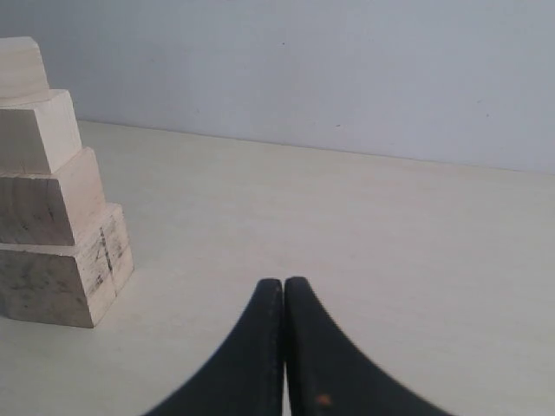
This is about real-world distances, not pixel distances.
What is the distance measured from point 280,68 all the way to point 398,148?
0.222 m

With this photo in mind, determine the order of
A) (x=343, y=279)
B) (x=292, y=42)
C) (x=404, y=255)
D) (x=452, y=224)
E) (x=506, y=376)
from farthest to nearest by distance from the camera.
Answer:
1. (x=292, y=42)
2. (x=452, y=224)
3. (x=404, y=255)
4. (x=343, y=279)
5. (x=506, y=376)

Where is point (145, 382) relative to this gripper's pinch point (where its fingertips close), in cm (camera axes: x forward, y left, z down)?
(20.0, 9.9, 10.9)

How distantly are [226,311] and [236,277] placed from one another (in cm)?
4.6

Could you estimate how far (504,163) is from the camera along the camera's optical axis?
2.096 feet

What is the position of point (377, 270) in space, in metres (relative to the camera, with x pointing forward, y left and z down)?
(0.434, -0.103, 0.081)

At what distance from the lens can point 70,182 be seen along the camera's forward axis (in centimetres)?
32.4

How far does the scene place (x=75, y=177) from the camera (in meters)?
0.331

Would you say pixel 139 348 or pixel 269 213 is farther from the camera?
pixel 269 213

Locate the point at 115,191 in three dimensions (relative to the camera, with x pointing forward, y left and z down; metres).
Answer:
(0.577, 0.215, 0.000)

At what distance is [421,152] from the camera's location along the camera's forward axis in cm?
66.4

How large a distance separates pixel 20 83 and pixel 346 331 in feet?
1.027

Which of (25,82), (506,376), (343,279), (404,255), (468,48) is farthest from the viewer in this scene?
(468,48)

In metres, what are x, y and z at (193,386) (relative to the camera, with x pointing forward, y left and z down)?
(0.069, 0.013, 0.031)

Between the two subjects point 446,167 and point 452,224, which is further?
point 446,167

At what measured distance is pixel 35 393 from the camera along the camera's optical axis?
12.31 inches

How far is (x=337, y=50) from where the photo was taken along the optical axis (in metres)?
0.623

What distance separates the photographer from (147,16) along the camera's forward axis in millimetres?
677

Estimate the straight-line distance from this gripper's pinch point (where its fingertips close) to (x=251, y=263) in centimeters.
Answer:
32.6

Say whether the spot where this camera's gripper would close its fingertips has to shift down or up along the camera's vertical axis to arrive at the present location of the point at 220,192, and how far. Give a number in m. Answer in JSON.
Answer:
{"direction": "up", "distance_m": 0.032}

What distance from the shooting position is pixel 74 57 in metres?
0.751

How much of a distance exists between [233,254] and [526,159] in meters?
0.459

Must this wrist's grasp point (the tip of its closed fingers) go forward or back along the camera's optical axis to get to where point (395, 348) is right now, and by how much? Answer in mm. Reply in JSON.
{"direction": "forward", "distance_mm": 228}

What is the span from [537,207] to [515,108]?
143mm

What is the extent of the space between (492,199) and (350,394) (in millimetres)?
569

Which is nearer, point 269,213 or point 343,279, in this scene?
point 343,279

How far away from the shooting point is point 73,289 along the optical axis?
1.134 ft
